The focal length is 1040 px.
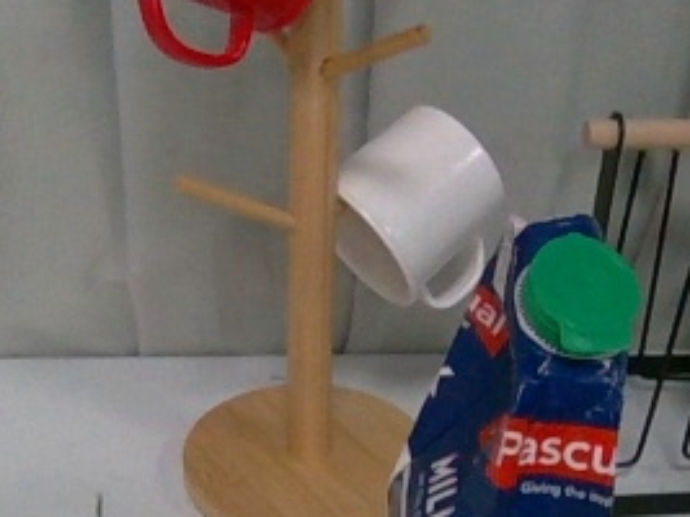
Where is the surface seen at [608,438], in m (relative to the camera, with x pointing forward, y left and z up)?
(0.269, -0.069, -0.047)

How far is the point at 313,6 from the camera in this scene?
1.329 feet

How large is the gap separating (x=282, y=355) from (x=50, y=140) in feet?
0.628

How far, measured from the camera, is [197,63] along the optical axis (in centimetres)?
37.8

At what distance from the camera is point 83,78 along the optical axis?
0.510m

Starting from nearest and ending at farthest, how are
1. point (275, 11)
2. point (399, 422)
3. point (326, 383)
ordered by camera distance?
point (275, 11) → point (326, 383) → point (399, 422)

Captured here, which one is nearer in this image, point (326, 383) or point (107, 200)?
point (326, 383)

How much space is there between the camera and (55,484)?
505 millimetres

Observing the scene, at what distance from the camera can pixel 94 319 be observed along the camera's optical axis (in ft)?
1.932

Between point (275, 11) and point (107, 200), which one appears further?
point (107, 200)

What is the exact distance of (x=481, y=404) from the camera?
0.312 meters

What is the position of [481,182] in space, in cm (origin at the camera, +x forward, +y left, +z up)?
(47.2, -6.1, 3.3)

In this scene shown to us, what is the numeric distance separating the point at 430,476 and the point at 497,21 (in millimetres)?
255

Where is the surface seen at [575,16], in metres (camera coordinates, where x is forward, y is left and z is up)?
(0.513, -0.110, 0.115)

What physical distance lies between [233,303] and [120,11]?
7.13 inches

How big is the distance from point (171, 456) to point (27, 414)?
0.301 feet

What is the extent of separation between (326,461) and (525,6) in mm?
239

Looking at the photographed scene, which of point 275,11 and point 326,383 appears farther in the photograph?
point 326,383

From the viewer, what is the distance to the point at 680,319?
0.598 m

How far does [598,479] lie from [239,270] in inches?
13.22

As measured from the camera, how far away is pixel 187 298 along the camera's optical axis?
585 mm

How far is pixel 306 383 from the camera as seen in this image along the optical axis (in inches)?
19.07

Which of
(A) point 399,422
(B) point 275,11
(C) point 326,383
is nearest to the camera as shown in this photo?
(B) point 275,11
